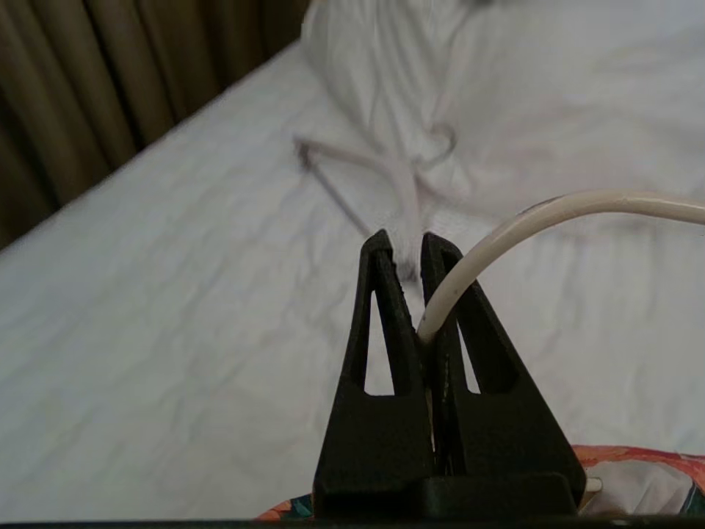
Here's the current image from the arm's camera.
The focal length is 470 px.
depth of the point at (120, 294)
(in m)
0.734 m
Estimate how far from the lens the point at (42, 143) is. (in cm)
140.0 cm
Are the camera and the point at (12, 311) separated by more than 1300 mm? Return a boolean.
False
